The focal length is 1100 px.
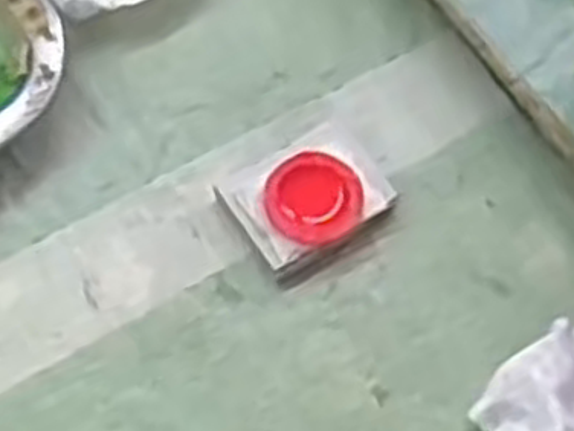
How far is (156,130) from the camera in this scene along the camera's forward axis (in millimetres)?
382

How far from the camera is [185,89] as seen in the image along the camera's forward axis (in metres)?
0.390

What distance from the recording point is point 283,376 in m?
0.351

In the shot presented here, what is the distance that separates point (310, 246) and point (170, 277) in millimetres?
47

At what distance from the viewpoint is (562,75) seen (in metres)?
0.395

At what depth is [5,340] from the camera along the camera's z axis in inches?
13.72

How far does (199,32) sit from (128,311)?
0.108 m

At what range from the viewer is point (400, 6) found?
0.411 meters

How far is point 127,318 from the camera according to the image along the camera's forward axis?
1.157ft

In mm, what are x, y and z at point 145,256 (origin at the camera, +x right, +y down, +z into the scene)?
(-47, 14, 362)

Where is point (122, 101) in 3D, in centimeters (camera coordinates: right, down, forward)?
(-5.8, -4.0, 38.5)

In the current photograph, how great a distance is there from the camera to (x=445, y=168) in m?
0.385

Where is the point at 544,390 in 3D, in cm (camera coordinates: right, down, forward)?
(7.6, 5.2, 33.3)

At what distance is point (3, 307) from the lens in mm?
352
